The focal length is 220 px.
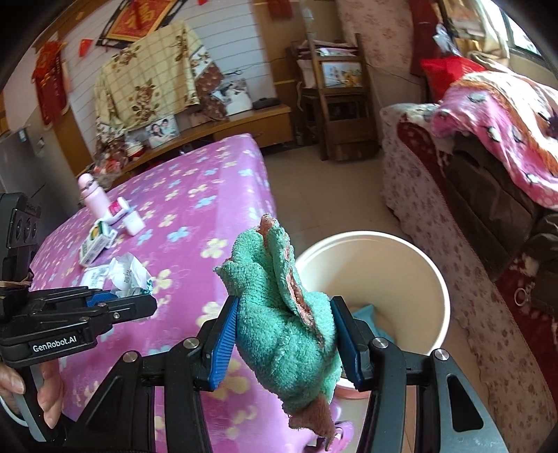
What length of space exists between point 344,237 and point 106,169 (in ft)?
5.846

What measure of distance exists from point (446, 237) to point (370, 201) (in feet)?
1.838

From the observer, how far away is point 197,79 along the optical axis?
1.031 m

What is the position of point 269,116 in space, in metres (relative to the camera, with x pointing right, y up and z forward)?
(-0.082, 0.888, 1.259)

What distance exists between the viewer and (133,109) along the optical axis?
1.112 meters

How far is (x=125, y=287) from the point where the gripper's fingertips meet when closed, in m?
0.132

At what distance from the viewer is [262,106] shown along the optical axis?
1373mm

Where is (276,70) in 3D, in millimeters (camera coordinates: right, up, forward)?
(-40, 1378, 1259)

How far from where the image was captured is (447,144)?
0.375m

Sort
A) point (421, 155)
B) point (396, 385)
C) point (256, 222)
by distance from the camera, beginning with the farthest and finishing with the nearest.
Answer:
point (421, 155), point (256, 222), point (396, 385)

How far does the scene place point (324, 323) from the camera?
0.093 m

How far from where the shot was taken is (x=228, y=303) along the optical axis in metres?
0.108

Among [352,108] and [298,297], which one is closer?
[298,297]

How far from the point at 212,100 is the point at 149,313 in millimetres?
1577

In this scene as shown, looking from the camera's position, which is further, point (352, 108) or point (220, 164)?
point (352, 108)

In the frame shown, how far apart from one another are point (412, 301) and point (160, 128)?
1.831 meters

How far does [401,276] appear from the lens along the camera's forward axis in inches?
14.35

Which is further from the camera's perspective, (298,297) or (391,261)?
(391,261)

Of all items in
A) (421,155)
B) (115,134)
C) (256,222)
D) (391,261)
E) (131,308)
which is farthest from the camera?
(115,134)

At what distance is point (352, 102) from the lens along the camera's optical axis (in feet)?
3.825

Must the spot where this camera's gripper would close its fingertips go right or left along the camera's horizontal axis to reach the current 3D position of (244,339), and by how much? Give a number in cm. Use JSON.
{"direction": "left", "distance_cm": 1.9}

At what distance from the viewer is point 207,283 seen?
25.3 cm

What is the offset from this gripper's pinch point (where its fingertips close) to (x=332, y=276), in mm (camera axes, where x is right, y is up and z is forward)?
(105, -23, 304)

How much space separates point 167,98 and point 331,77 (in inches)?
46.00

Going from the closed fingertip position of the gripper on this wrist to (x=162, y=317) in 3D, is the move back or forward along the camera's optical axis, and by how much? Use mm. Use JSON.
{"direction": "forward", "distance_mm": 98}

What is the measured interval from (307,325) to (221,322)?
3.9 centimetres

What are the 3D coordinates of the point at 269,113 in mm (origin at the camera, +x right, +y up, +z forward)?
(-77, 904, 1247)
